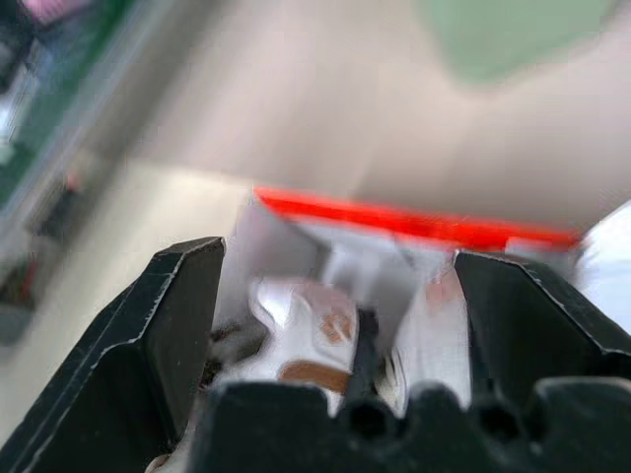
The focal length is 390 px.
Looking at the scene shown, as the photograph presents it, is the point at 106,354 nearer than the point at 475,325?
Yes

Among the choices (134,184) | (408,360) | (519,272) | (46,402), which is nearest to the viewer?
(46,402)

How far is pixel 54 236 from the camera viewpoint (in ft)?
1.41

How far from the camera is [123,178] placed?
0.42 metres

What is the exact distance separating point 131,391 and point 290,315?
0.12 meters

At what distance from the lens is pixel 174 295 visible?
0.222 feet

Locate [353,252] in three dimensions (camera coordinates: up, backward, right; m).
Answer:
(-0.011, -0.250, 0.027)

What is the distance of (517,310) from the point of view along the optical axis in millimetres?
76

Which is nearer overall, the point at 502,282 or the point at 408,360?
the point at 502,282

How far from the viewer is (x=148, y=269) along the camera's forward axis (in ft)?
0.23

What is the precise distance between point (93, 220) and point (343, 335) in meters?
0.35

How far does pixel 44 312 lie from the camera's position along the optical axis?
0.40m

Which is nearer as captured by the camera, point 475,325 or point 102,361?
point 102,361

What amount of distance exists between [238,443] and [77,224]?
1.520ft

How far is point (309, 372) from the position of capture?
0.17 metres

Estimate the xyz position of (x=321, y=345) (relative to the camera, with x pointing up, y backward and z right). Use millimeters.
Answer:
(-49, -176, 5)

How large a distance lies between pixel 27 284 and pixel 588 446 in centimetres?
50.4

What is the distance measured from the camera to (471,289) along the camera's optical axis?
9.6cm

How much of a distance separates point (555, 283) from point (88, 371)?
0.259 ft

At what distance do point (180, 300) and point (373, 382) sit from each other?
13.6cm

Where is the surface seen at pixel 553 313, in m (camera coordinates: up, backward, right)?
(-0.013, -0.067, 0.042)

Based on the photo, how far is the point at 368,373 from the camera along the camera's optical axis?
17.9cm

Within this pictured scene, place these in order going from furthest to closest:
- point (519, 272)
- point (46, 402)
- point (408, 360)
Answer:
1. point (408, 360)
2. point (519, 272)
3. point (46, 402)
